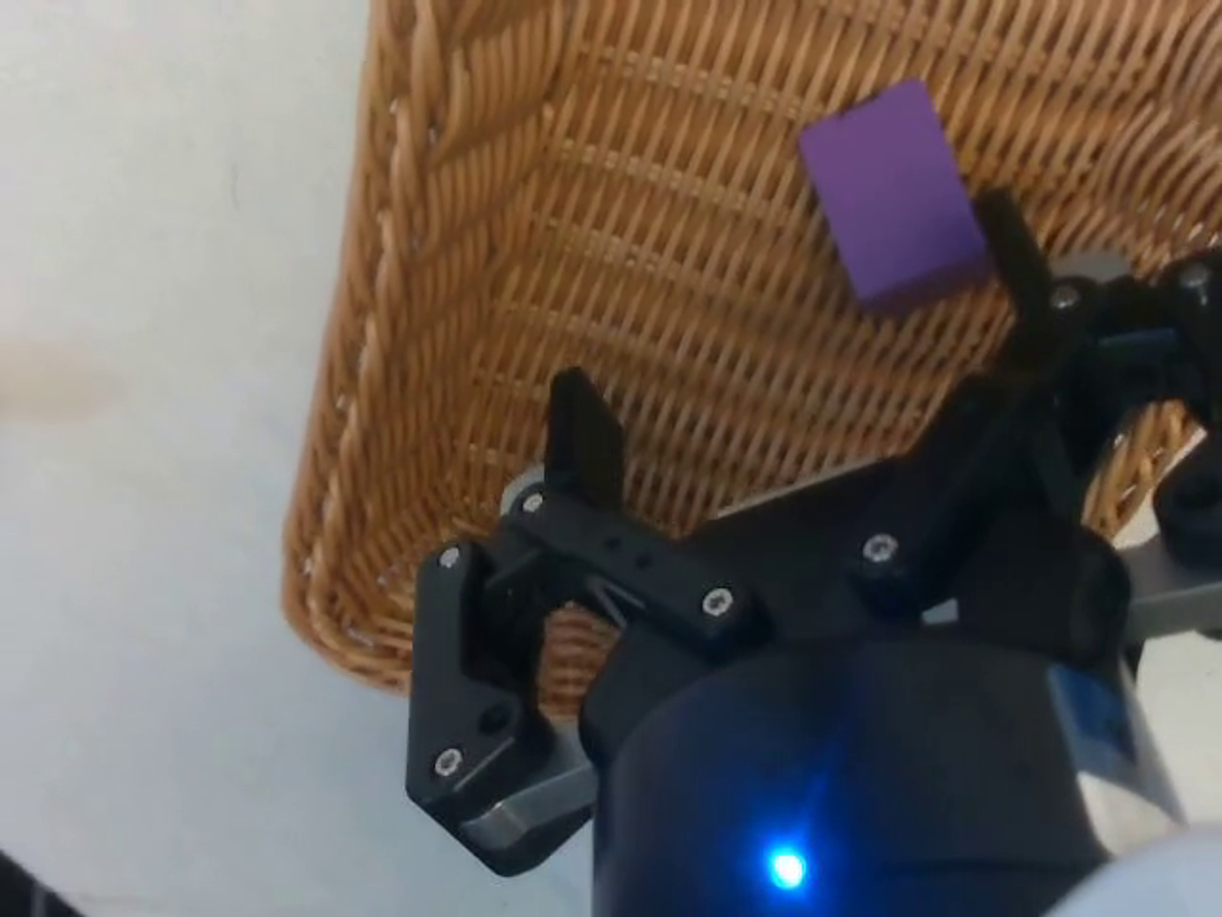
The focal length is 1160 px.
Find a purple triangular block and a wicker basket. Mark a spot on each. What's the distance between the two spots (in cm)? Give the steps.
Purple triangular block: at (894, 193), depth ~ 26.2 cm
Wicker basket: at (401, 289), depth ~ 26.4 cm
Offset in the image plane ~ 11.3 cm
Depth offset = 26.4 - 26.2 = 0.2 cm
Total distance = sqrt(offset in the image plane**2 + depth offset**2) = sqrt(11.3**2 + 0.2**2) = 11.3 cm
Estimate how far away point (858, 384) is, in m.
0.330
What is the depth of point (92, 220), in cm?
32.4
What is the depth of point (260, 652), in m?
0.438
